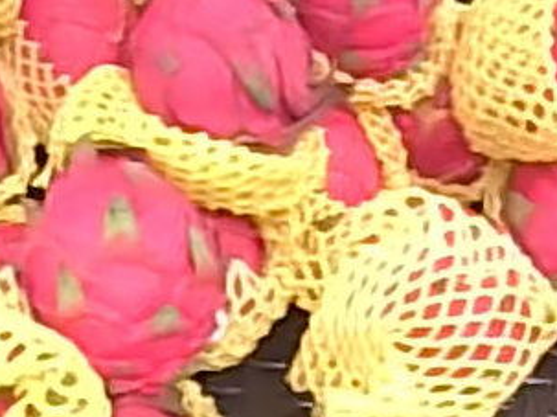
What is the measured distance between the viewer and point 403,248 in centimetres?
55.8

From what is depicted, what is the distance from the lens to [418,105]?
63.1 cm

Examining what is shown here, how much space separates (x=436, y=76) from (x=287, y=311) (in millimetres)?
151

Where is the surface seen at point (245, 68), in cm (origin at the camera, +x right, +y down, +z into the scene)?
(-1.5, -6.5, 54.2)

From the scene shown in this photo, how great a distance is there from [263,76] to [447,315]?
0.143 m

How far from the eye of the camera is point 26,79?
0.617 meters

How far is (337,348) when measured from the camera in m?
0.567

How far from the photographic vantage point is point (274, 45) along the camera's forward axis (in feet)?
1.816

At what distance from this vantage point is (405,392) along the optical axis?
0.558 meters

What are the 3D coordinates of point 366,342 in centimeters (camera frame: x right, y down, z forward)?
(4.3, 6.5, 55.8)

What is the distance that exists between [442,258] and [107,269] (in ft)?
0.530

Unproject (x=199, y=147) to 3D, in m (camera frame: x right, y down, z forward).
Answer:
(-0.036, -0.028, 0.535)

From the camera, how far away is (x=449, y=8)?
636 mm

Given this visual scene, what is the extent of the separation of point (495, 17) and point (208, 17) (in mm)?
149

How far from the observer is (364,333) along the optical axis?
1.825 ft

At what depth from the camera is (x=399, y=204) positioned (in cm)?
57.3

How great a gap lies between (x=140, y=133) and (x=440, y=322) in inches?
6.60
